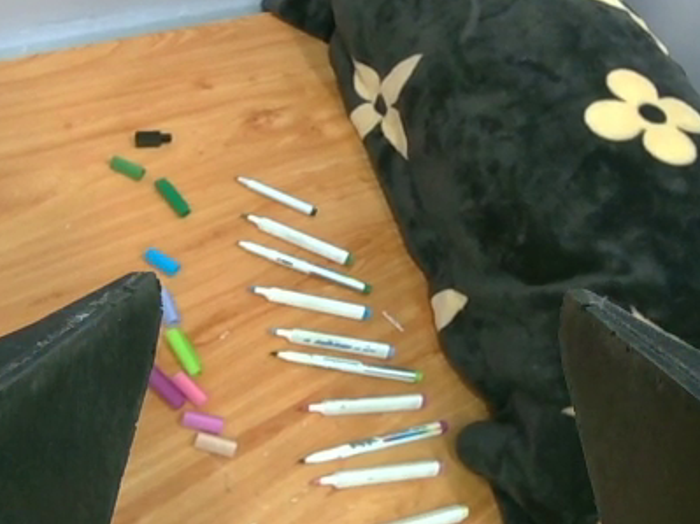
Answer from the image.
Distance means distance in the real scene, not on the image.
From the spot at pixel (630,384) to the spot at pixel (699,323) it is 44.8 cm.
The straight-line distance between the spot at pixel (346,153) and the spot at pixel (206,286) is 23.0 cm.
Relative to the camera, the spot at pixel (290,375) sits at a depth of 57.9 cm.
